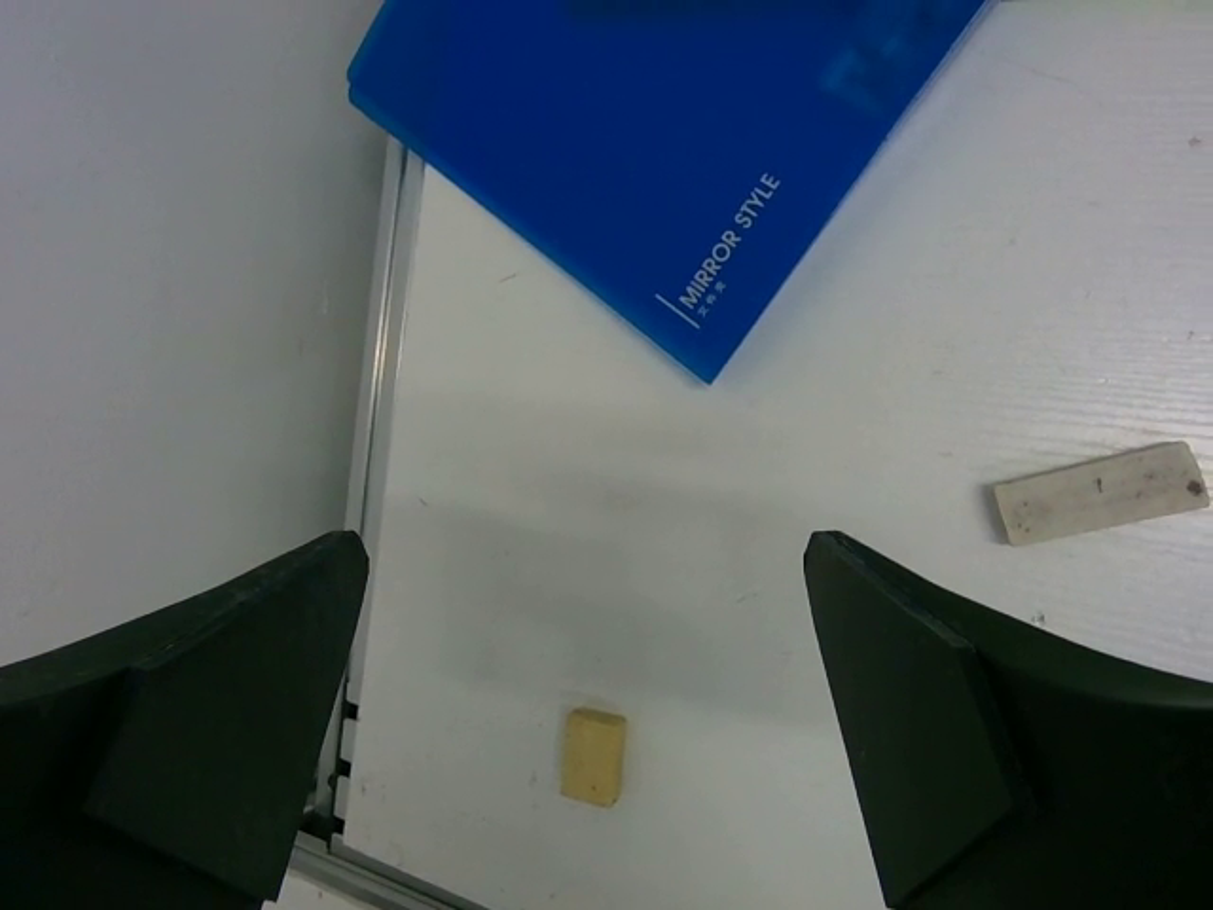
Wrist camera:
What's the small yellow eraser's width (cm)? Format: JSON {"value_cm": 2.3}
Figure out the length of the small yellow eraser. [cm] Format: JSON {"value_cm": 3.5}
Not the pixel distance, the real one: how far is the blue folder at (671, 143) from the small yellow eraser at (596, 734) (cm)? Format: JSON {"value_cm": 22.3}
Camera distance of the small yellow eraser (cm)? Format: JSON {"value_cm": 28.3}
